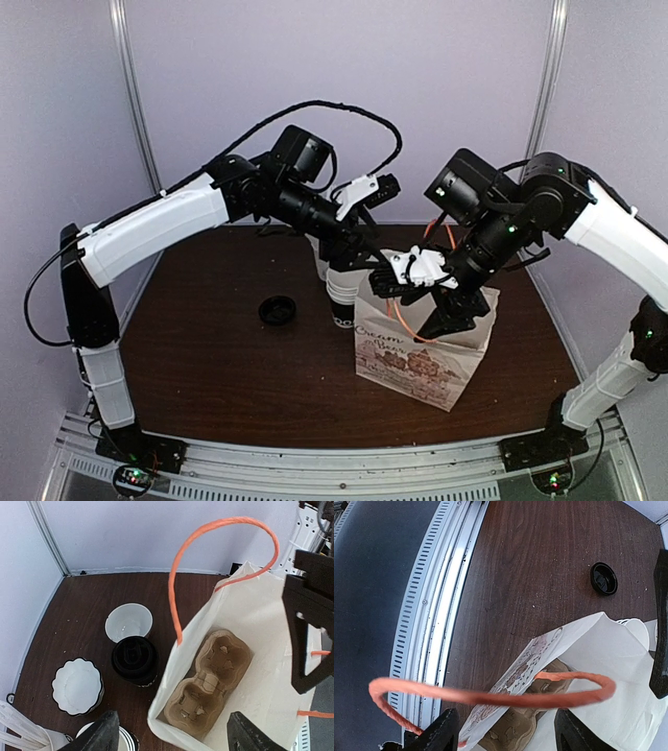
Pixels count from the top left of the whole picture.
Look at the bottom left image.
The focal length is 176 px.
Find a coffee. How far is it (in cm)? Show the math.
Location: (135, 660)
Endpoints: (135, 636), (135, 683)
Size in pixels = 683 - 636 = 47 px
Physical size ~ 8.6 cm
Distance from the camera = focal length * physical size / size in pixels = 176 * 8.6 / 47 = 32.2 cm
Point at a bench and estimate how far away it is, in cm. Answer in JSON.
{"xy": [78, 600], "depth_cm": 54.2}
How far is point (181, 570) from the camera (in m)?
0.66
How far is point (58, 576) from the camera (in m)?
0.61
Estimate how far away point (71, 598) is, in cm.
55.0
